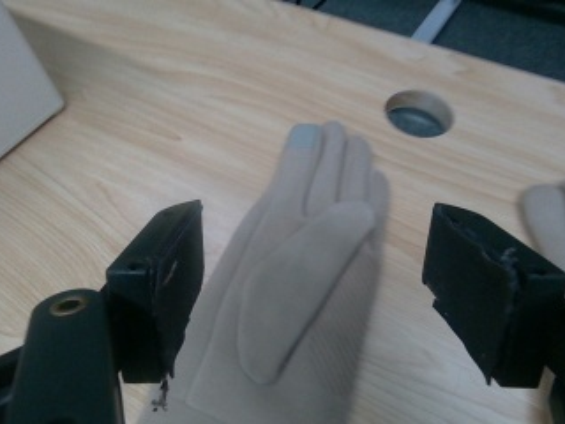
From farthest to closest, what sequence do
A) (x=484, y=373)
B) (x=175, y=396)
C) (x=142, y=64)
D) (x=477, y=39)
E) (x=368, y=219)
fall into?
(x=477, y=39) → (x=142, y=64) → (x=368, y=219) → (x=175, y=396) → (x=484, y=373)

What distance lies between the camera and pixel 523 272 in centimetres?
6.7

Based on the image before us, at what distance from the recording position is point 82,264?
0.219m

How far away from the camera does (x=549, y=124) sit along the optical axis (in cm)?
27.8

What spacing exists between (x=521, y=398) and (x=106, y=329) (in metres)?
0.198

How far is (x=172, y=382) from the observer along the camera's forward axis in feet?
0.597

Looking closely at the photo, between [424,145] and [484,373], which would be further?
[424,145]

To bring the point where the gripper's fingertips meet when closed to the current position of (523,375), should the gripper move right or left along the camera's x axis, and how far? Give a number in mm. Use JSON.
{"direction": "right", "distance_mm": 38}

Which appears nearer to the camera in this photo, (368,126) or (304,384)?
(304,384)

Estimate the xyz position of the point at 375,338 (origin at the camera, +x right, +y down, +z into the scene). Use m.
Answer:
(0.047, 0.065, 0.197)

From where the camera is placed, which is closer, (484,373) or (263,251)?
(484,373)

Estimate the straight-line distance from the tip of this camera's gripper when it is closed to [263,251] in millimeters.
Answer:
113

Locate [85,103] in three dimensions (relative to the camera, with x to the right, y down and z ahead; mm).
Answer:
(-150, -83, 290)

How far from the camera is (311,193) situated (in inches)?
9.63

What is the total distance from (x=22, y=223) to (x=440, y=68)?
0.325 meters

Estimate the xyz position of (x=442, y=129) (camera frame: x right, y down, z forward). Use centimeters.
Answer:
(11.5, -5.9, 27.7)

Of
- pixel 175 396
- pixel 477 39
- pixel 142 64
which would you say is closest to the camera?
pixel 175 396

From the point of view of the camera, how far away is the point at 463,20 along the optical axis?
1.397m

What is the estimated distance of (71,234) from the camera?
0.230 m

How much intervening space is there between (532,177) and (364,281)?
0.142 meters

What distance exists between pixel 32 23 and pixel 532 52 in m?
1.482

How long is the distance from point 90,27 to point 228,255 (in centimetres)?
27.0

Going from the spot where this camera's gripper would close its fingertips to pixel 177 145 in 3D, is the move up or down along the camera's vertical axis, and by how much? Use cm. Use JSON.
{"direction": "up", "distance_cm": 5.3}

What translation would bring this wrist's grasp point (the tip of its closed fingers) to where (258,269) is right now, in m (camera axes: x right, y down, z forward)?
(-0.020, 0.025, 0.099)

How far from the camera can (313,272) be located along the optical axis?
0.654ft

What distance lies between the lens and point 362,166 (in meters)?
0.254

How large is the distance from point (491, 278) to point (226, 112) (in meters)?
0.243
